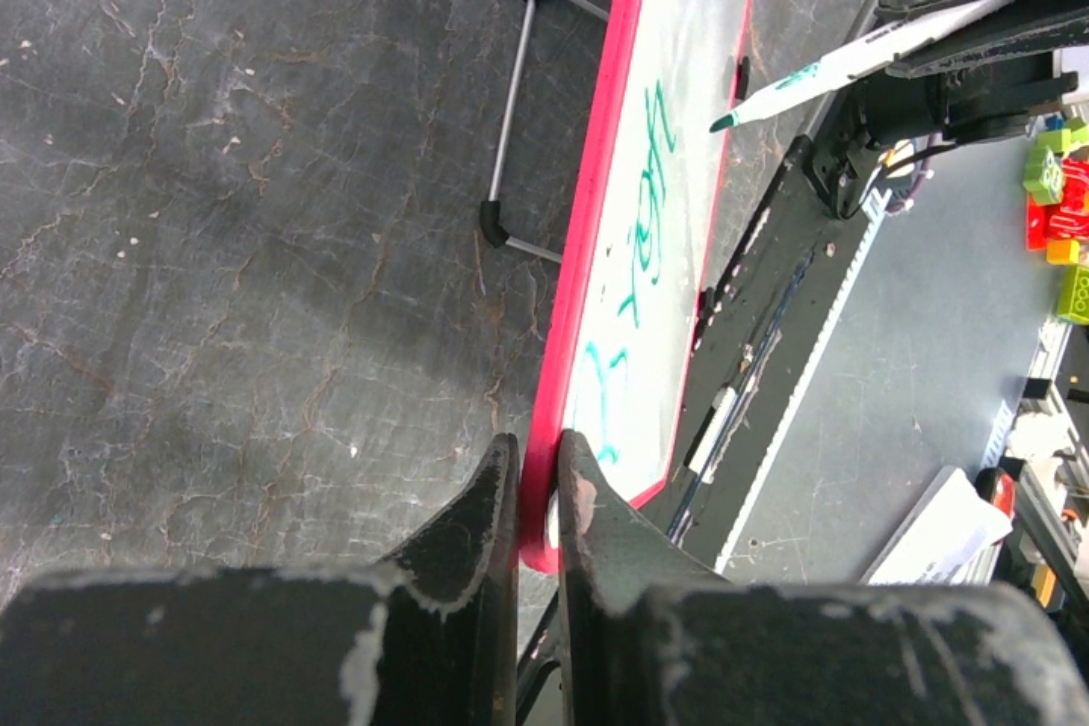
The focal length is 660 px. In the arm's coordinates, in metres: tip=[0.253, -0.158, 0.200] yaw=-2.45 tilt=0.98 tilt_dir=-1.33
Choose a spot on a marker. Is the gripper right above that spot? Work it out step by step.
Marker: pixel (903, 37)
Spot straight below the gripper: (321, 391)
Error right in the image ≈ 0.102 m
Error up in the image ≈ 0.105 m
Image right, in the arm's axes = (cos(yaw), sin(yaw)) = (cos(-2.45), sin(-2.45)) = (-0.770, -0.638)
Image up, in the arm's axes = (-sin(yaw), cos(yaw)) = (0.638, -0.770)
Move = error right × image right + error up × image up = 0.102 × (-0.770, -0.638) + 0.105 × (0.638, -0.770) = (-0.012, -0.146) m
Goal = tip + move = (0.253, -0.158) + (-0.012, -0.146) = (0.241, -0.304) m
Length of the move = √((-0.012)² + (-0.146)²) = 0.146 m
Lined up (within 0.02 m)? 0.146 ≥ 0.02, so no
